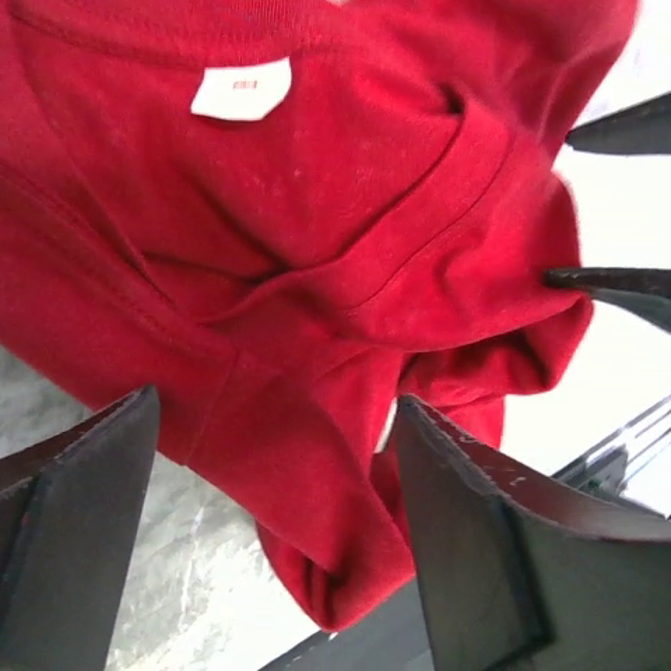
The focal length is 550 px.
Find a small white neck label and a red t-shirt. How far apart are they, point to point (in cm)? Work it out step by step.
Small white neck label: pixel (241, 90), depth ~ 14.9 cm
Red t-shirt: pixel (312, 252), depth ~ 16.7 cm
Gap across the image ~ 4.6 cm
Depth gap = 16.7 - 14.9 = 1.8 cm
Total distance = sqrt(gap across the image**2 + depth gap**2) = sqrt(4.6**2 + 1.8**2) = 4.9 cm
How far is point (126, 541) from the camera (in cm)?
12.3
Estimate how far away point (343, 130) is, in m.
0.159
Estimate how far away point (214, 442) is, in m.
0.169
